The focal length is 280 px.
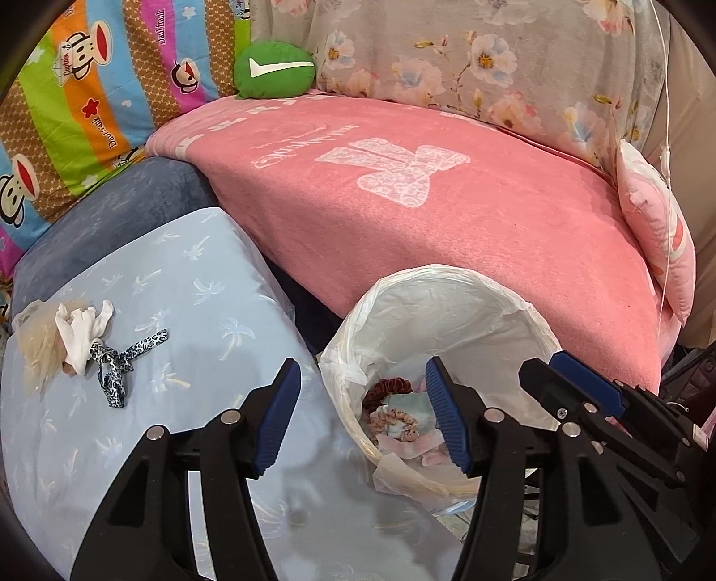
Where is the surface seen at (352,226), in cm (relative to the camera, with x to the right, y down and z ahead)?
(-1.6, -9.3, 37.8)

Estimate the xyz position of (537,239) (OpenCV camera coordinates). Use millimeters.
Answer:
(250, -77, 338)

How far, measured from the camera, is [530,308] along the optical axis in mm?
282

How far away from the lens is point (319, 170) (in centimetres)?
40.1

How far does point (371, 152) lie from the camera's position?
469 millimetres

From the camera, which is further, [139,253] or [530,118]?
[530,118]

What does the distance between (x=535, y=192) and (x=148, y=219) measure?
0.874m

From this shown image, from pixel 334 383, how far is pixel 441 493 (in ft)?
0.418

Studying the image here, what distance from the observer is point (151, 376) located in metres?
0.219

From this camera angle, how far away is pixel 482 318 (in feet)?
1.104

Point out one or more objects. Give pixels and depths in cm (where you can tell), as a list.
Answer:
- white cloth (83,329)
- pink pillow (654,228)
- leopard-print ribbon (119,364)
- green cushion (273,69): 79.2 cm
- pink wrapper (416,447): 31.5 cm
- white bag (452,291): 33.1 cm

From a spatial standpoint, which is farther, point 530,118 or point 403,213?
point 530,118

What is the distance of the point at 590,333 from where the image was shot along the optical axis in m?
0.251

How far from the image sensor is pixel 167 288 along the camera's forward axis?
0.970 feet

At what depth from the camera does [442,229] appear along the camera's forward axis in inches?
13.02

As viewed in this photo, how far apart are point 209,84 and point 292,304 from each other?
0.979 m

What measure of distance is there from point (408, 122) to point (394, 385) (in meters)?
0.643

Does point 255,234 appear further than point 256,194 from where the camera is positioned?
Yes
